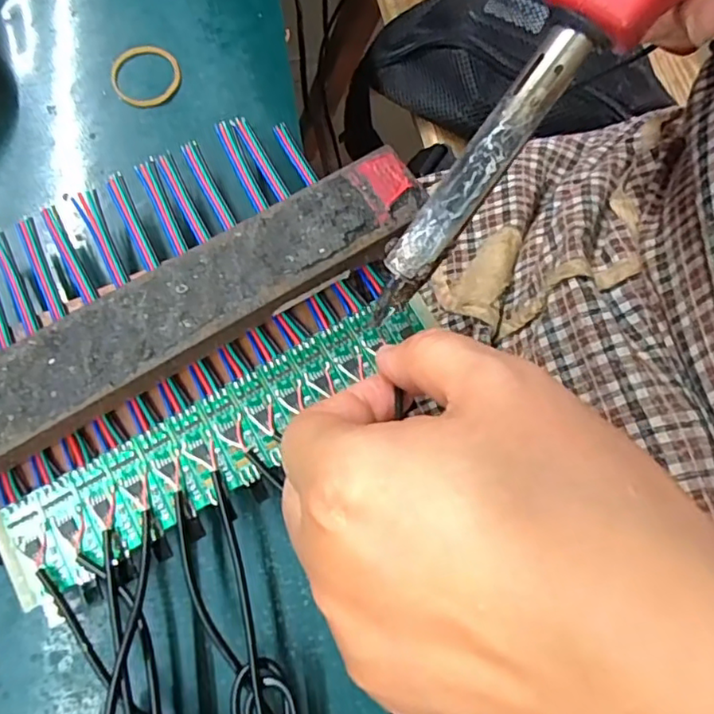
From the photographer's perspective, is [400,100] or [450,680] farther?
[400,100]

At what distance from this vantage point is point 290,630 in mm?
210

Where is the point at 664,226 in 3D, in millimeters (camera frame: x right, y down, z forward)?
(129, -57, 258)

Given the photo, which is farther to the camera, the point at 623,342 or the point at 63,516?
the point at 623,342

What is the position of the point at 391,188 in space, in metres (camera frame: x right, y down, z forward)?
(0.012, -0.061, 0.209)

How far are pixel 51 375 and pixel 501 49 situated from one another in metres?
0.429

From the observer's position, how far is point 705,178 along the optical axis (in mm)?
212

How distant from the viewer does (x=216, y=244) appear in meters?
0.199

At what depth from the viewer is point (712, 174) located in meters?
0.208

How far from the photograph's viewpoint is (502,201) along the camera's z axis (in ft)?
1.132

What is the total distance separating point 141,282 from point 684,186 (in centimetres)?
22.4

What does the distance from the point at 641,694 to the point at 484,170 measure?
0.418 ft

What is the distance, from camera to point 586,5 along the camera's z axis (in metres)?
0.147

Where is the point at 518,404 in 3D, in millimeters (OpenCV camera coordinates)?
(38, 11, 148)

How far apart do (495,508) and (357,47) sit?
2.402ft

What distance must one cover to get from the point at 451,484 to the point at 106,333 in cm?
12.1

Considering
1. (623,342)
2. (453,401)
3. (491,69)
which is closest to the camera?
(453,401)

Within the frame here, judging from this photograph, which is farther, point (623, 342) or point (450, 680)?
point (623, 342)

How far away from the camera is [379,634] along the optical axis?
14.5 centimetres

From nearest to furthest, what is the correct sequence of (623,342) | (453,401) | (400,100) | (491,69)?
(453,401) < (623,342) < (491,69) < (400,100)

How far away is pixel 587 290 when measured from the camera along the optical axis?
0.265 meters

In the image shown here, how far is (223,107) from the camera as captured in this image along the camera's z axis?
0.825 ft

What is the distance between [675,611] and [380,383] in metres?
0.101
